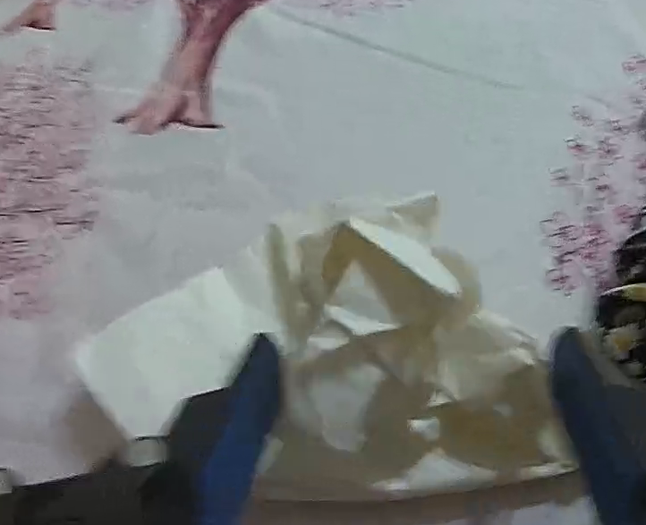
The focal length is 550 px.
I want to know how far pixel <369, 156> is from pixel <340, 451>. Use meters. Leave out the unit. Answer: 0.103
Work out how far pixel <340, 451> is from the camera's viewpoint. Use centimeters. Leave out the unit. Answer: 11.1
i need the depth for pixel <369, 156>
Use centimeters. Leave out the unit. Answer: 18.0
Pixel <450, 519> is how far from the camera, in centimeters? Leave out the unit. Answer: 12.0
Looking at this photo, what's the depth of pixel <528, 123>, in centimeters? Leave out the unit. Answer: 19.1
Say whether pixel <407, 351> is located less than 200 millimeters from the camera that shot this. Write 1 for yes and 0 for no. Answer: 1
